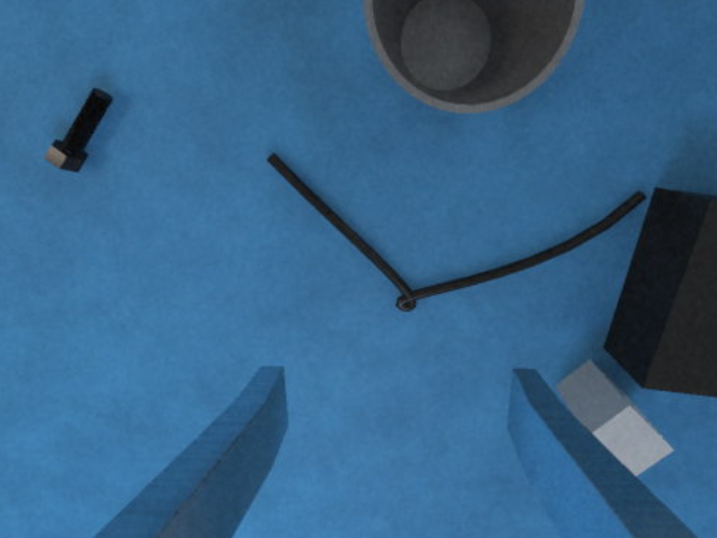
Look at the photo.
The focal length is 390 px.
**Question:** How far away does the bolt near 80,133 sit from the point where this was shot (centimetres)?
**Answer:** 21.7 centimetres

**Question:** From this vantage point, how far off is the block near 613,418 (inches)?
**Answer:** 8.4 inches

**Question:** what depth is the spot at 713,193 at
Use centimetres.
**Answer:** 20.7 centimetres

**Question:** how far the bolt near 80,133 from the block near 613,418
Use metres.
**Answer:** 0.330 metres

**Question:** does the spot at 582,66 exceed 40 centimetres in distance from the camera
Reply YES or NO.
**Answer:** NO

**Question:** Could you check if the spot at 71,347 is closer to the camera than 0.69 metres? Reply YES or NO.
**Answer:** YES

